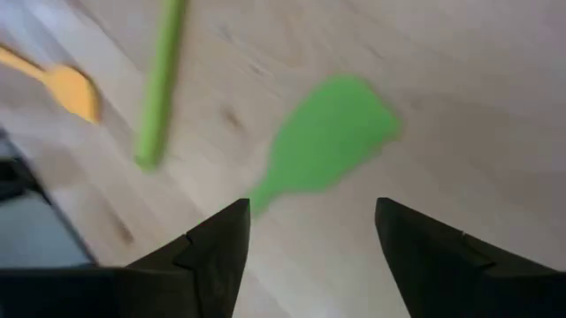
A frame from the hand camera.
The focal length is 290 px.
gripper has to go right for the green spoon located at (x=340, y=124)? yes
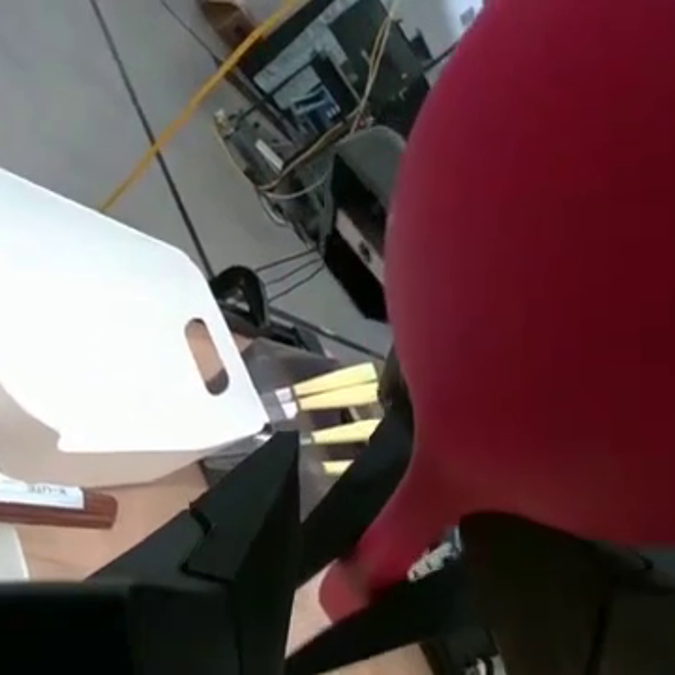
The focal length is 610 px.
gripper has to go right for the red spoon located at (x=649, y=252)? yes
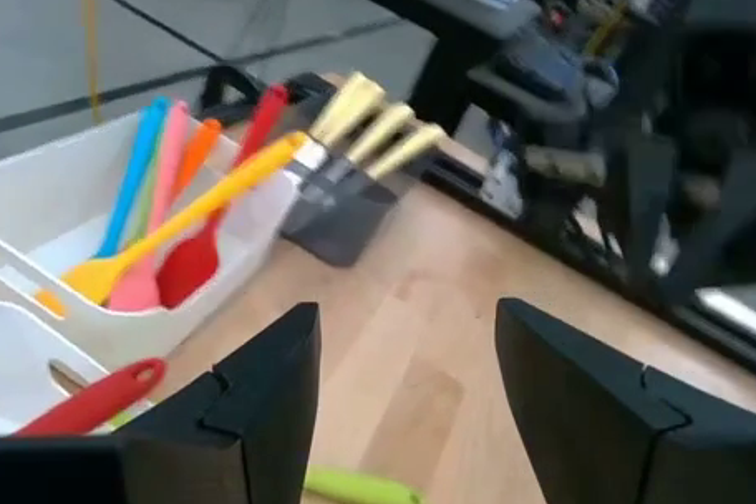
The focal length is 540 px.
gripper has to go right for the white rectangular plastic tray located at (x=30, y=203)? no
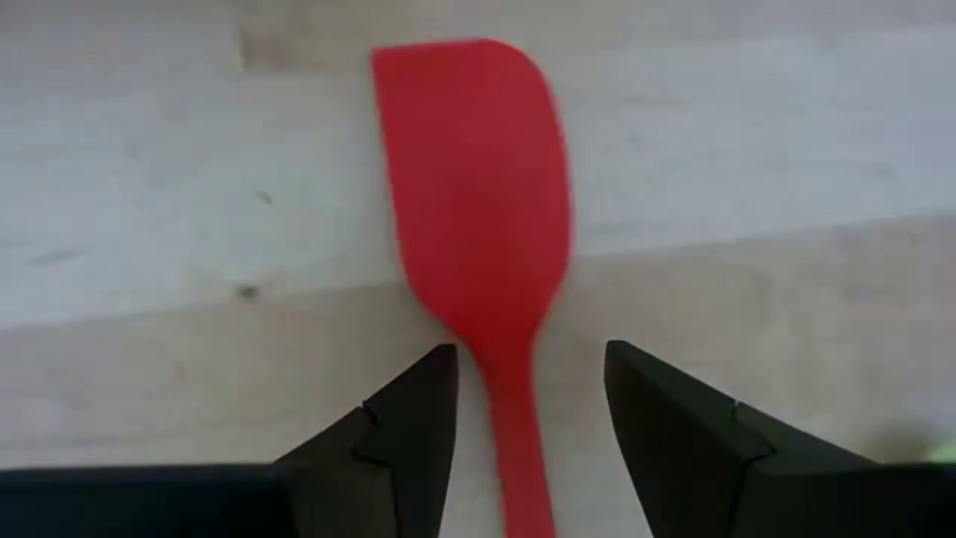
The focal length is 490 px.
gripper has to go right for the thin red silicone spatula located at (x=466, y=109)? no
